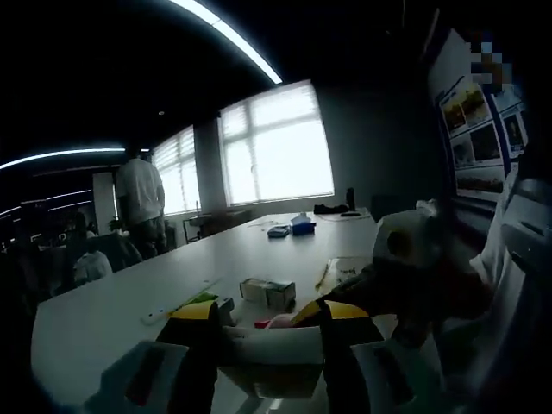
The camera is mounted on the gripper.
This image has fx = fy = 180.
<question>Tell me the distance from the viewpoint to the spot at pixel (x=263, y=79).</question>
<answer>About 2.40 meters.</answer>
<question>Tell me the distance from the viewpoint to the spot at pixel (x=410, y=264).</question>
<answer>About 0.14 meters.</answer>
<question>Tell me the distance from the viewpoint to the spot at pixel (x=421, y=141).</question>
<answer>About 1.62 meters.</answer>
